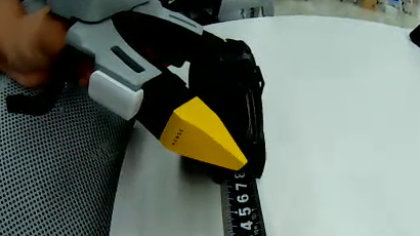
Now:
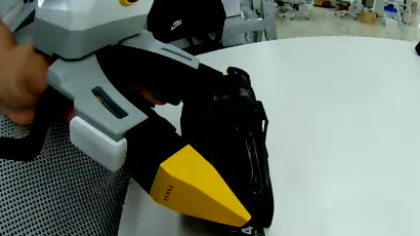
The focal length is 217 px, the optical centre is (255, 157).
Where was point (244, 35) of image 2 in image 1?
[241, 11]
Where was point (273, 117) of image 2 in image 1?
[268, 82]
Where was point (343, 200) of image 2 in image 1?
[332, 163]
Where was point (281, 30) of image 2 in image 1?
[278, 8]
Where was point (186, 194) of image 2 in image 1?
[193, 138]
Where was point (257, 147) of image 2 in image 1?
[255, 102]
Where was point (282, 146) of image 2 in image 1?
[276, 112]
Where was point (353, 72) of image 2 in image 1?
[348, 51]
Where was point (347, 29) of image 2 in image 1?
[346, 12]
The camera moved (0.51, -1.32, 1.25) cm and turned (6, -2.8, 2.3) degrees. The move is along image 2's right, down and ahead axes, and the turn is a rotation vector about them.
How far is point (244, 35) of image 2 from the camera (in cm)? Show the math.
Same point in image 1: (241, 11)
Lens distortion: too large to triangulate
Depth by eye ~ 95.6 cm
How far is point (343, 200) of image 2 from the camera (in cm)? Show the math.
Same point in image 1: (332, 163)
Lens distortion: too large to triangulate
Depth by eye ~ 15.6 cm
